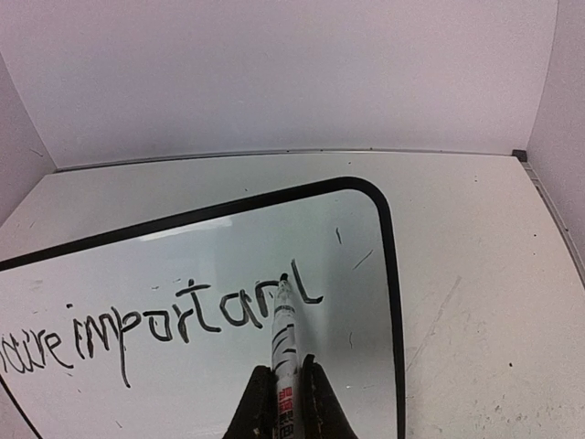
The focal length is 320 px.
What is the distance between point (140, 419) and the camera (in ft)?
0.533

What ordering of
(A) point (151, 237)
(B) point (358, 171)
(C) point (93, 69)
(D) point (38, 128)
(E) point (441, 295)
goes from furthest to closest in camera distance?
(D) point (38, 128)
(C) point (93, 69)
(B) point (358, 171)
(E) point (441, 295)
(A) point (151, 237)

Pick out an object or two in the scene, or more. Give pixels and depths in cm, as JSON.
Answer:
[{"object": "marker", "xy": [284, 343], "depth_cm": 10.0}]

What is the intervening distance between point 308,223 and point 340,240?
17mm

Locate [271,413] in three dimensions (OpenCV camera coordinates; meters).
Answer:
(-0.004, 0.047, 0.067)

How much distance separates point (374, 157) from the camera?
1.642 ft

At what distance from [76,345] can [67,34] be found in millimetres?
645

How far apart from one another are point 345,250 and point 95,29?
63.5cm

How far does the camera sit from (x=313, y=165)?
50.9cm

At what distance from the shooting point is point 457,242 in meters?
0.349

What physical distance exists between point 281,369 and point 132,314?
0.104 m

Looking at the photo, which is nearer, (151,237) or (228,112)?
(151,237)

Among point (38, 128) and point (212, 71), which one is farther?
point (38, 128)

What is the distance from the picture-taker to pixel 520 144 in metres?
0.474

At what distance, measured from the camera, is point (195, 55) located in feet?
1.588

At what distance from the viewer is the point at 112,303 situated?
148 mm

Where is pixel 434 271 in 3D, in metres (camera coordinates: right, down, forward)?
(0.167, 0.056, 0.327)

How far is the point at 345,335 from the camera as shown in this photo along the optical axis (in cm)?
15.4
